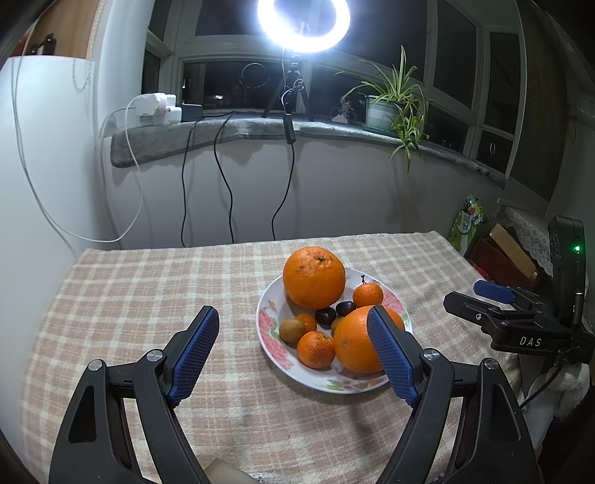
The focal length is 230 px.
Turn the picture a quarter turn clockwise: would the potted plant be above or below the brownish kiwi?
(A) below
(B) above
(A) below
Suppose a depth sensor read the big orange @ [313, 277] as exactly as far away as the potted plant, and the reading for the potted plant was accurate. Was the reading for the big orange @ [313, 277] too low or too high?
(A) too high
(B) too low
(A) too high
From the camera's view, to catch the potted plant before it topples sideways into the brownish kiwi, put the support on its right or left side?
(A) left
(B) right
(A) left
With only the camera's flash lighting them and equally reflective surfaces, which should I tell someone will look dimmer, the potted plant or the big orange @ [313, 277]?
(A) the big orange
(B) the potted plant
(B) the potted plant
